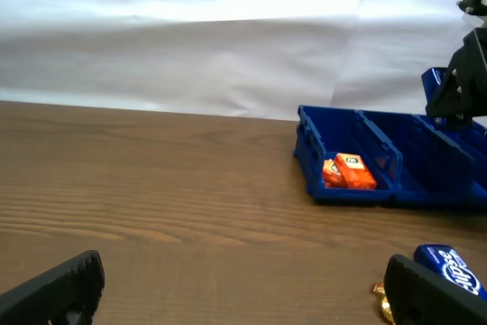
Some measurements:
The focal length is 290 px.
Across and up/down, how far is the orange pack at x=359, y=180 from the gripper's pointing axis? Right: 14.0 cm and down: 11.4 cm
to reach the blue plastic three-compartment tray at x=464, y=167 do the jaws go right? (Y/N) Y
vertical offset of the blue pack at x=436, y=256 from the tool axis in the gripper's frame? Down: 14.0 cm
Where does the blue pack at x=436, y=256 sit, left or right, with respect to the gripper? Right
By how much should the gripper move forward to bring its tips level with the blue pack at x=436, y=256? Roughly 16.0 cm
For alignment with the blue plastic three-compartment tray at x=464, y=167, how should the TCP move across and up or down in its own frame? Right: 27.5 cm and down: 9.8 cm
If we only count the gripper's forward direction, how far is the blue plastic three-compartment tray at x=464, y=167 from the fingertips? Roughly 28.1 cm
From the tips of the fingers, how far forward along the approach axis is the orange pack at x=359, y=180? Roughly 26.7 cm
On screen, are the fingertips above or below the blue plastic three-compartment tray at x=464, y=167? Below
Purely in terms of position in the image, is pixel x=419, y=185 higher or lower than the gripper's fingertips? Higher
